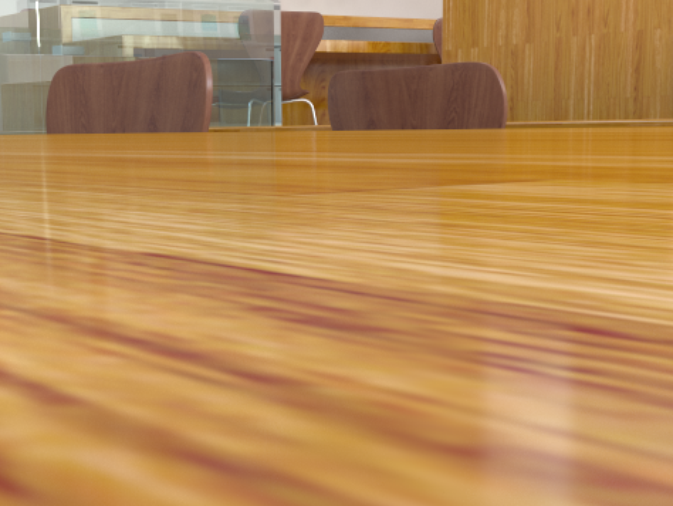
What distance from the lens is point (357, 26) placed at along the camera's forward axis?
238 inches

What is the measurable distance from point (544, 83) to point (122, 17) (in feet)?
5.97

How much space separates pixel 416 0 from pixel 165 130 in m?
8.44

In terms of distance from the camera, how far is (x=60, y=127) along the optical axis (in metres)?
1.63

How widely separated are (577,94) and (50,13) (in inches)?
98.4

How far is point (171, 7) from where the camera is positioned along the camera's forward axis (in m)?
4.24

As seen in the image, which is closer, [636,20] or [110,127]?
[110,127]

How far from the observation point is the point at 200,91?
1.37m

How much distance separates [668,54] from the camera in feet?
9.75

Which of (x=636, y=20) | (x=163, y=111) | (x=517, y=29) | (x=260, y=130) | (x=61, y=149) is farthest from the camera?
(x=517, y=29)

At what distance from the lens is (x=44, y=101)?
3278 millimetres

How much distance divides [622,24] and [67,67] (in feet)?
5.84

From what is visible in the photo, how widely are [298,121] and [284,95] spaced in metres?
0.84

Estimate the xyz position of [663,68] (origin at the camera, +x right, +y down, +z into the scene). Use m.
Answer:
(0.74, -0.41, 2.98)

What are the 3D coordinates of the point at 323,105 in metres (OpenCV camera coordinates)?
(-0.07, -0.68, 5.91)

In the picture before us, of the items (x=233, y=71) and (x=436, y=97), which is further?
(x=233, y=71)

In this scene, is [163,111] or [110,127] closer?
[163,111]

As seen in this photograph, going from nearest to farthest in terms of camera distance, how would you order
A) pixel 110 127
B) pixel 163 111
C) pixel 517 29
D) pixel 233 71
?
1. pixel 163 111
2. pixel 110 127
3. pixel 517 29
4. pixel 233 71

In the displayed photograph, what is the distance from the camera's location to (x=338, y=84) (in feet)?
6.74

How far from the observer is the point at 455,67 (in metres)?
1.84

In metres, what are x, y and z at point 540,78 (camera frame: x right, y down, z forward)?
(0.51, -0.43, 3.27)

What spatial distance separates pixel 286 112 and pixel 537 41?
2.62 meters

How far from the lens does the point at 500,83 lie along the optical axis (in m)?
1.79
